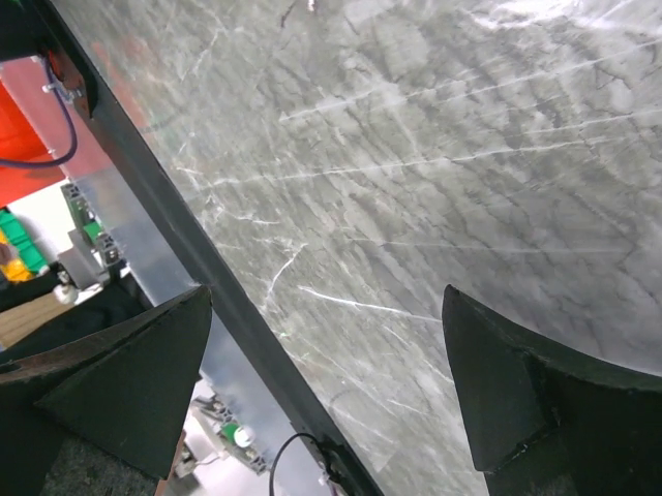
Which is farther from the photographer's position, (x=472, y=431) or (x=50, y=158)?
(x=50, y=158)

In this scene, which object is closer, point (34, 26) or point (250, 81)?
point (250, 81)

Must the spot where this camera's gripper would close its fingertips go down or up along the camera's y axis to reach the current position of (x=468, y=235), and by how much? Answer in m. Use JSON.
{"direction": "up", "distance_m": 0.022}

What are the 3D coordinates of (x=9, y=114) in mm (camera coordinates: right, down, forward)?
(-736, -295, 899)

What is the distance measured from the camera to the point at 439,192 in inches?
5.83

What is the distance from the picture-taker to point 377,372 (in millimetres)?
256

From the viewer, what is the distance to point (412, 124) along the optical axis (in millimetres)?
142

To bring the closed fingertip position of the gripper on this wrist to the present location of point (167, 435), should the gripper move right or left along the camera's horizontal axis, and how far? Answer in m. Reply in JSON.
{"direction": "left", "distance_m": 0.043}

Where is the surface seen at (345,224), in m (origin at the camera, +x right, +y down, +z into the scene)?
(0.003, -0.010, 0.200)

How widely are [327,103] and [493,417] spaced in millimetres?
129

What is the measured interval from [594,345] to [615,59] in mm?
88

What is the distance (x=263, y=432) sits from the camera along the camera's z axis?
62.1 centimetres

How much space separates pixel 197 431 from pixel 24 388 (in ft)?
3.617

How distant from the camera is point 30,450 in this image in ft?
0.211

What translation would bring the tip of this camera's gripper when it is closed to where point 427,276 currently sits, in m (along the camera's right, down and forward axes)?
(0.043, -0.005, 0.026)

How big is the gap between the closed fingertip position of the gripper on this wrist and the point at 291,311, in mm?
165

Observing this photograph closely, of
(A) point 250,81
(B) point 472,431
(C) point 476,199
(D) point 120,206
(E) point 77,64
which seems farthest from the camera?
(D) point 120,206

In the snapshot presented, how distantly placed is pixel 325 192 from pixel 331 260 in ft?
0.147

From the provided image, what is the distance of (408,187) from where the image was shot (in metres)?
0.158

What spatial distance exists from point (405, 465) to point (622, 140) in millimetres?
273

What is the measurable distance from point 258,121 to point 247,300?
20.0 centimetres

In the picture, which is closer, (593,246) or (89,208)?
(593,246)

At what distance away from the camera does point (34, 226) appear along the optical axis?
1.722 m

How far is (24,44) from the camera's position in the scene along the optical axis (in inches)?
15.24

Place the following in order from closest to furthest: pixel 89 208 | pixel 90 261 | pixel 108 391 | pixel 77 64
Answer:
pixel 108 391
pixel 77 64
pixel 89 208
pixel 90 261

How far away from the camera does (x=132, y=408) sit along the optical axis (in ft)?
0.309

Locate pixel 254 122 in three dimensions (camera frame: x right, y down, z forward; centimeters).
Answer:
(-4.5, -6.5, 21.4)
